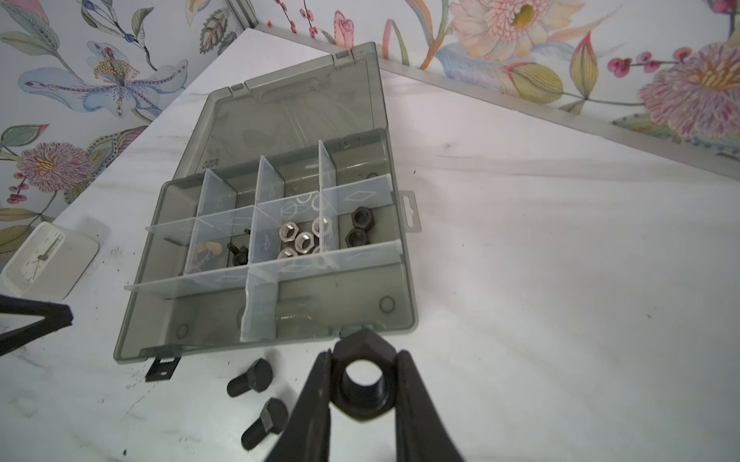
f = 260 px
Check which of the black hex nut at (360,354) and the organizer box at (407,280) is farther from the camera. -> It's the organizer box.
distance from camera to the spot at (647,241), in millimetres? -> 227 mm.
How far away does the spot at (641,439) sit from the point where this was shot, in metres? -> About 0.182 m.
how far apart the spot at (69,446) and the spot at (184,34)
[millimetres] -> Roughly 627 mm.
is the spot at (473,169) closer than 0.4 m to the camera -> yes
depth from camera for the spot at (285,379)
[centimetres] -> I'd say 25.4 cm.
